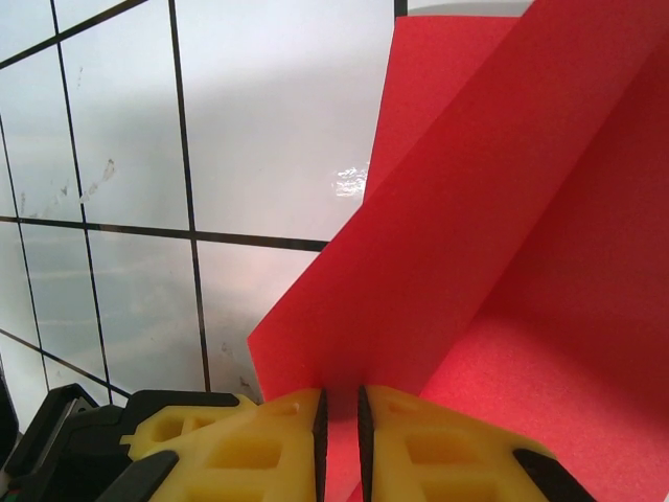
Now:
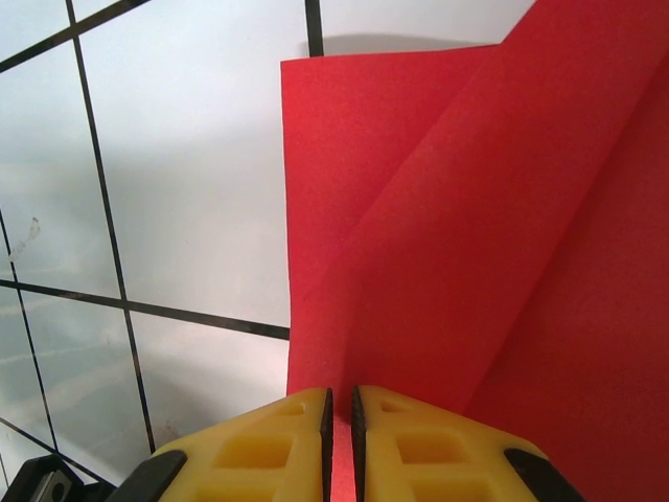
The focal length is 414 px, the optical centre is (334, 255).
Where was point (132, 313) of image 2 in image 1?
[199, 243]
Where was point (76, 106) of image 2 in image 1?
[163, 50]
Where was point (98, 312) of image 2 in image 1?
[165, 245]
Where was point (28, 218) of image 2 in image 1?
[104, 159]
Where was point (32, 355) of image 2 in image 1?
[93, 293]
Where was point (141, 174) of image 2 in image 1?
[222, 109]
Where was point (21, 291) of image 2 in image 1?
[88, 231]
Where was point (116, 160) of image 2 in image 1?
[198, 98]
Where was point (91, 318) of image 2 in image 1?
[157, 252]
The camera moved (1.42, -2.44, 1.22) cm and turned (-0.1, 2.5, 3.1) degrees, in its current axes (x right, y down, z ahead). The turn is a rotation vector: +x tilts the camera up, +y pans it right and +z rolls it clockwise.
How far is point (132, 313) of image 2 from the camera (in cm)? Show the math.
In image 1: (199, 243)
Lens distortion: small
Without the rotation = (199, 243) rotated by (0.1, -2.5, -3.1) degrees = (178, 250)
Disparity in y = 250 - 313 = -63 px
Pixels from centre = 250 - 255 = -5 px
Depth = (focal length · move down - pixels from centre · move ahead) / disparity = (414 · (-2.44) - (-5) · 1.22) / (-63) = (-1010.16 - (-6.1)) / (-63) = -1004.06 / (-63) = 15.9 cm
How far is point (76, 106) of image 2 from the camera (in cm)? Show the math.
In image 1: (163, 50)
Lens distortion: small
Without the rotation = (163, 50) rotated by (0.1, -2.5, -3.1) degrees = (130, 55)
Disparity in x = 130 - 76 = 54 px
Pixels from centre = 130 - 334 = -204 px
Depth = (focal length · move right - pixels from centre · move ahead) / disparity = (414 · 1.42 - (-204) · 1.22) / 54 = (587.88 - (-248.88)) / 54 = 836.76 / 54 = 15.5 cm
